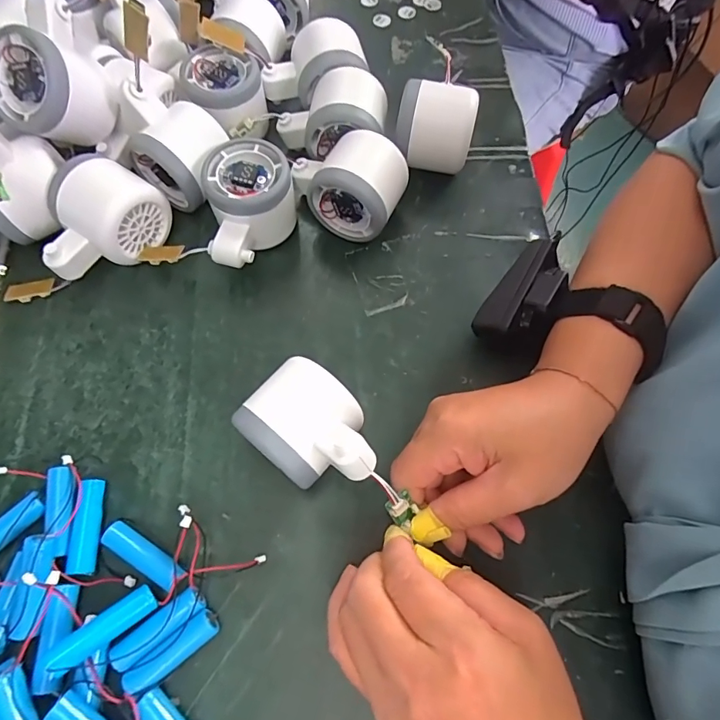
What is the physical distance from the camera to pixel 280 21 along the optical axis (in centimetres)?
37.5

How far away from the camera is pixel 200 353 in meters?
0.308

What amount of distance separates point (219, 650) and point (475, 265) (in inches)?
11.58

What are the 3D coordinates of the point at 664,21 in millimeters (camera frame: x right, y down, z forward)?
(399, -444, 591)

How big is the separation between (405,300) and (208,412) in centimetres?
15.5

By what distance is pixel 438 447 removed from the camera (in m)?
0.232

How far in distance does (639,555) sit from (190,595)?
0.236 m

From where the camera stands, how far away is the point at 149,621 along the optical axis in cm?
23.7

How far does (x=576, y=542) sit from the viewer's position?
26.6 cm

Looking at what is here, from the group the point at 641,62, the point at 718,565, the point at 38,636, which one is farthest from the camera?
the point at 641,62

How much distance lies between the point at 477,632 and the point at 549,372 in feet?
0.445

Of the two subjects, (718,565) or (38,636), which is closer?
(718,565)

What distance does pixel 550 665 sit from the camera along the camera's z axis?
188mm

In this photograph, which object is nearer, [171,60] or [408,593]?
[408,593]

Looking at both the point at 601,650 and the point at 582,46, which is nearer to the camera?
the point at 601,650

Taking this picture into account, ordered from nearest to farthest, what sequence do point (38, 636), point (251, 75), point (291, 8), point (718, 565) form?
point (718, 565)
point (38, 636)
point (251, 75)
point (291, 8)

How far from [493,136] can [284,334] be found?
0.817ft

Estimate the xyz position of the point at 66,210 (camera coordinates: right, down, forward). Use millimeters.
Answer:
(-192, -97, 295)

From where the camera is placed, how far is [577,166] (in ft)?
3.371

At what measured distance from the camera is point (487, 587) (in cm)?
21.5

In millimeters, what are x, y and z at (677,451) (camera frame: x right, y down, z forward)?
(156, 45, 221)

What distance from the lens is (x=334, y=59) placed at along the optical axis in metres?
0.336

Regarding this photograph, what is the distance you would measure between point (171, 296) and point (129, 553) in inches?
6.71
